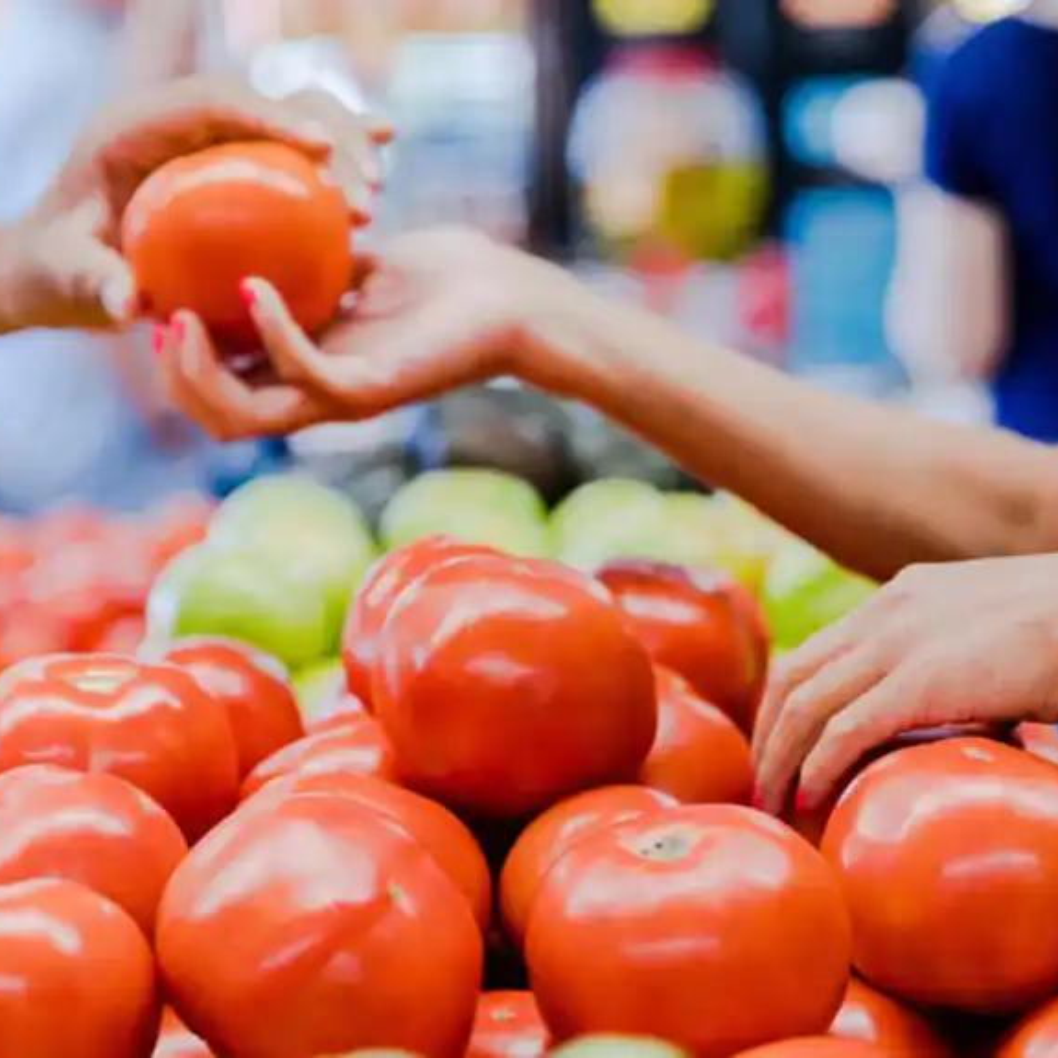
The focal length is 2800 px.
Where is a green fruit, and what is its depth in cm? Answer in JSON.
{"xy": [243, 604], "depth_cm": 119.0}
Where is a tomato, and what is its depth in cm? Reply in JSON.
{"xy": [317, 933], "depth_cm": 69.5}
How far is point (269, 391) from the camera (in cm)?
97.5
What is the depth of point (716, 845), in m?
0.71
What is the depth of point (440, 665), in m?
0.80
